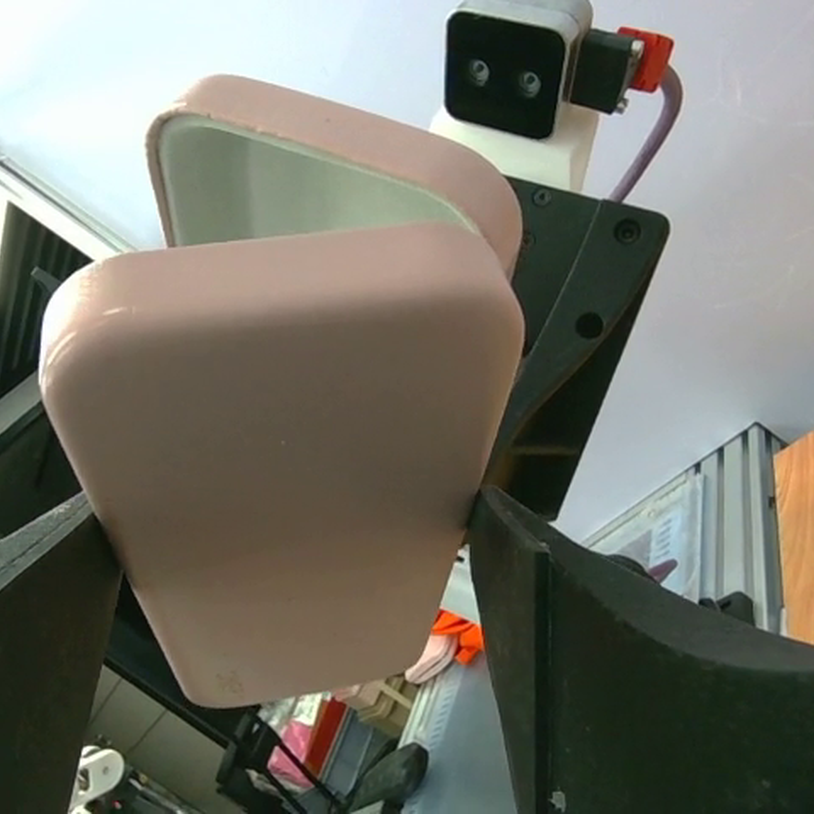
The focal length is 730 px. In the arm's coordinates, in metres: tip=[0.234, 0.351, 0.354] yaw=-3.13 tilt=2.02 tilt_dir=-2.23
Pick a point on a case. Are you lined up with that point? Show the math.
Case: pixel (284, 356)
Spot straight below the gripper: (402, 576)
Offset right in the picture: about 0.022 m (as if seen from straight overhead; perspective puts the point's pixel left of the landing spot)
Offset up in the picture: about -0.045 m (as if seen from straight overhead; perspective puts the point's pixel above the landing spot)
Picture right, in the arm's axes = (cos(yaw), sin(yaw)) = (cos(-3.13), sin(-3.13)) = (-1.000, -0.012)
Picture up, in the arm's axes = (-sin(yaw), cos(yaw)) = (0.012, -1.000)
Move = offset right * picture right + offset up * picture up = 0.022 * (-1.000, -0.012) + (-0.045) * (0.012, -1.000) = (-0.023, 0.045) m
New position = tip + move = (0.234, 0.351) + (-0.023, 0.045) = (0.211, 0.396) m
Distance to move = sqrt((-0.023)^2 + 0.045^2) = 0.051 m
Lined up (within 0.02 m)? 0.051 >= 0.02, so no
